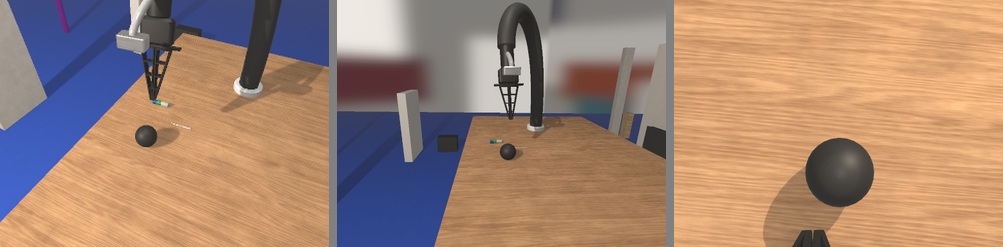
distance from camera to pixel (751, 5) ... 0.28 m
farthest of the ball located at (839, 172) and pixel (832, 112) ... Pixel (832, 112)
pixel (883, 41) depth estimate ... 0.28 m
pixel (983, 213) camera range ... 0.27 m
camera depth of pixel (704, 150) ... 0.28 m
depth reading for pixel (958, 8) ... 0.28 m
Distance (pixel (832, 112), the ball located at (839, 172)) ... 0.07 m
